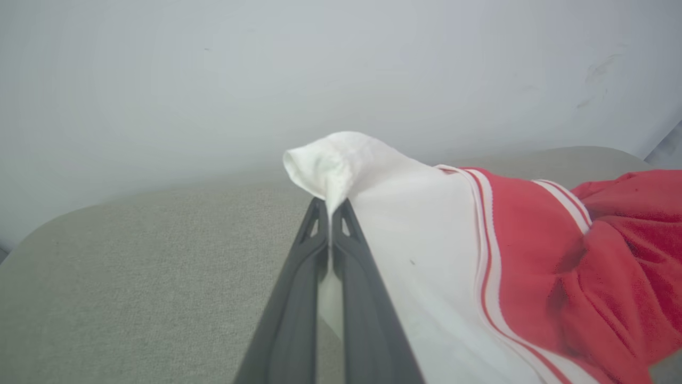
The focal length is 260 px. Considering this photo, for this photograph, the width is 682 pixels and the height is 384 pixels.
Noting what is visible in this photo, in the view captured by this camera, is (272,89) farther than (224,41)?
Yes

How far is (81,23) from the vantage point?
1.110ft

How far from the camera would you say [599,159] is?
1.582 ft

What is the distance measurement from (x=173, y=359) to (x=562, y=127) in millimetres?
903

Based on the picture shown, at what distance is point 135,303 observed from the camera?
261 millimetres

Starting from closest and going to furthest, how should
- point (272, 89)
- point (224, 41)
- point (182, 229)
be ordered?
point (182, 229) → point (224, 41) → point (272, 89)

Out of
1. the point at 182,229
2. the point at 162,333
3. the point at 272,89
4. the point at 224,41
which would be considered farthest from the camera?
the point at 272,89

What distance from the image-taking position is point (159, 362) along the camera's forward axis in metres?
0.22

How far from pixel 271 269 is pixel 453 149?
52.5 cm

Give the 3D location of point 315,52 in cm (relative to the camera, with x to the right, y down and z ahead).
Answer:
(-3.9, -21.7, 42.7)

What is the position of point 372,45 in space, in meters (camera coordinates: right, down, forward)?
(0.056, -0.235, 0.438)

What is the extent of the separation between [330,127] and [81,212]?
16.80 inches

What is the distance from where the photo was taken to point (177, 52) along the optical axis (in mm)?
388

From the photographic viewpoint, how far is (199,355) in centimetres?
22.8

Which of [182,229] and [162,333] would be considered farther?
[182,229]

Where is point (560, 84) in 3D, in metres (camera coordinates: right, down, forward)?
(0.501, -0.225, 0.566)

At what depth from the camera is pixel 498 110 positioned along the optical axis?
58.3 centimetres

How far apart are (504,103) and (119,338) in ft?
2.44

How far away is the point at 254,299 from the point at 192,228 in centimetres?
14.1

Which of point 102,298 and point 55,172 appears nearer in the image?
point 102,298

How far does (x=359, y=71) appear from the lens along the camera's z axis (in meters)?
0.46

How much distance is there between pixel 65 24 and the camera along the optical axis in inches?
13.18

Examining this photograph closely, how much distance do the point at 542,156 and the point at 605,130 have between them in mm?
447
